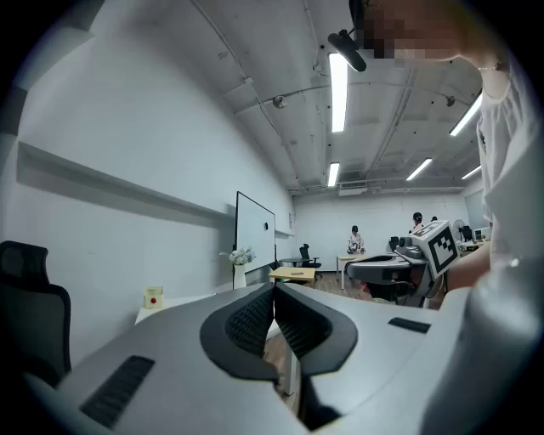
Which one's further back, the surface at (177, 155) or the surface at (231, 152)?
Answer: The surface at (231, 152).
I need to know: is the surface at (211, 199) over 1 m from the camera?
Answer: Yes.
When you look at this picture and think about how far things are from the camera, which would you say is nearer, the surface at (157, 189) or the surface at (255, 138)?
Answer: The surface at (157, 189).
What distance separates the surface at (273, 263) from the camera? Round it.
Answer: 2.5 m.
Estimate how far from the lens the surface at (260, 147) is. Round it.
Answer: 2.7 m.
